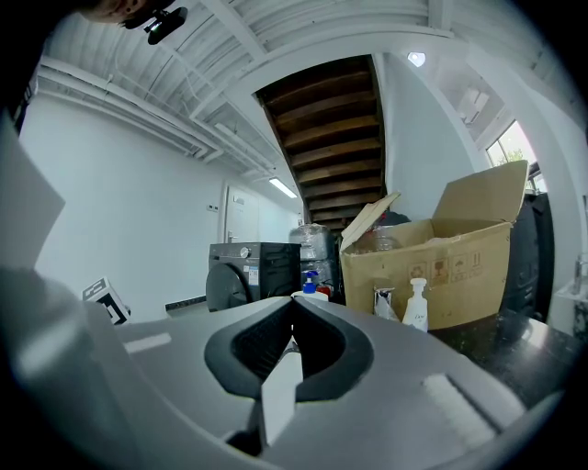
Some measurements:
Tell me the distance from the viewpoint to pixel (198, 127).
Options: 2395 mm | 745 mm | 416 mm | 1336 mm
1336 mm
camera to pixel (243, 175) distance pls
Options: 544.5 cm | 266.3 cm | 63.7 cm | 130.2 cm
266.3 cm
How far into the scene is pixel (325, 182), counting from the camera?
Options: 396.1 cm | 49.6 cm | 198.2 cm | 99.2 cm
198.2 cm
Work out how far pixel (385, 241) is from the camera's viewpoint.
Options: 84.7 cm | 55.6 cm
55.6 cm
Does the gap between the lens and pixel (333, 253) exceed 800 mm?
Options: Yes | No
Yes
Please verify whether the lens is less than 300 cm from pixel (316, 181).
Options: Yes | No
Yes
